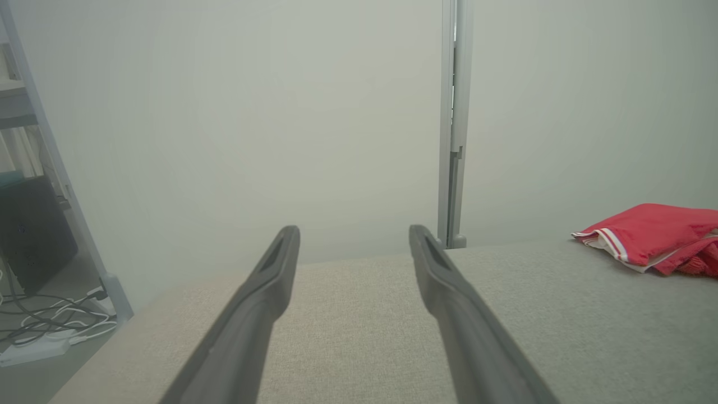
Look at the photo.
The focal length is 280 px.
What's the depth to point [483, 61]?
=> 66.4 cm
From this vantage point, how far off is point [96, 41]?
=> 56.1 cm
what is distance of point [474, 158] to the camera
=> 74.6 cm
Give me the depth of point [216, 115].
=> 64.4 cm
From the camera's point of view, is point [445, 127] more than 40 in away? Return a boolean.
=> False
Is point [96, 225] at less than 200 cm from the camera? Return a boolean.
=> True
